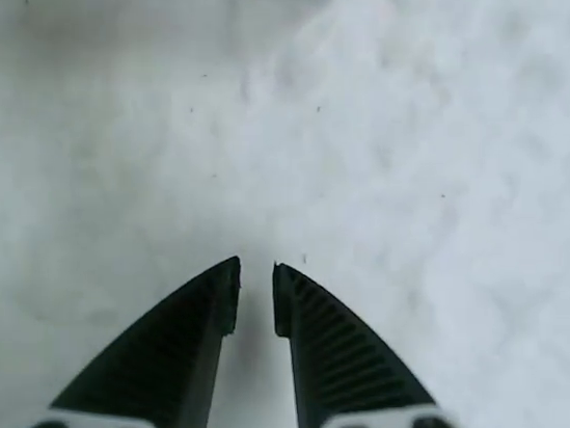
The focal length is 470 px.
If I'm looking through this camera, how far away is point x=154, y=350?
98 mm

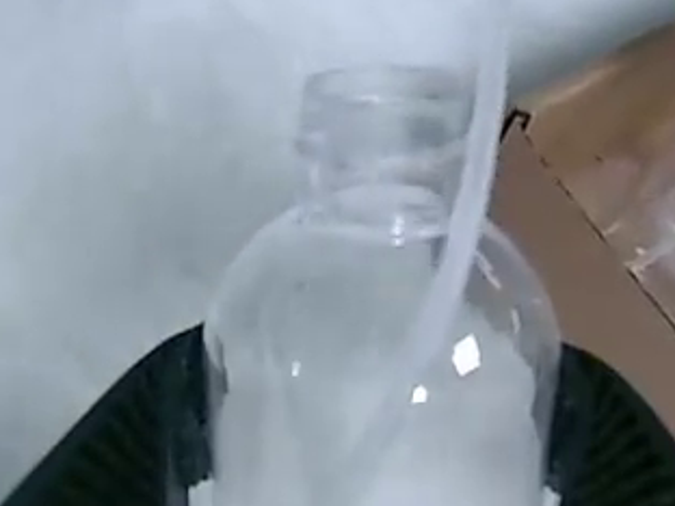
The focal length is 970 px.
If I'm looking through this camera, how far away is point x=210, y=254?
242 mm

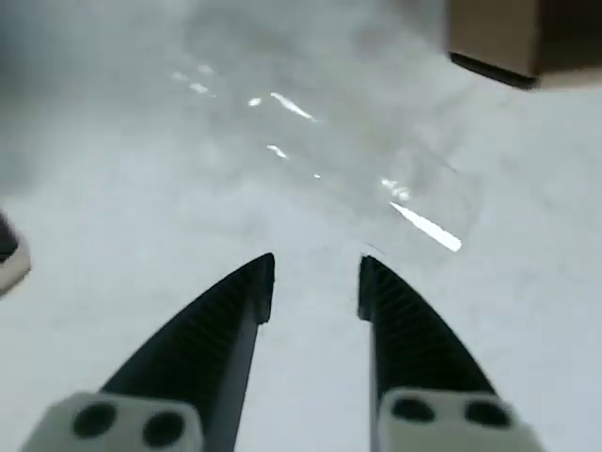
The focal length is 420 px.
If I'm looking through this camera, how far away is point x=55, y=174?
183 mm

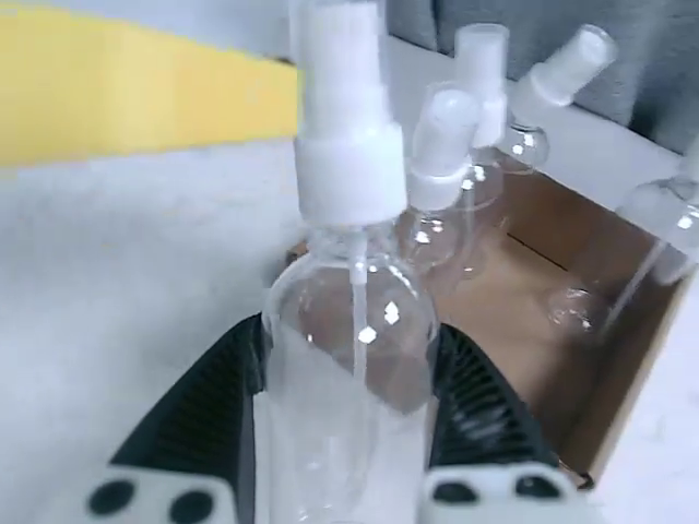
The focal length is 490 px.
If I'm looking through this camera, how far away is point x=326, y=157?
95 mm

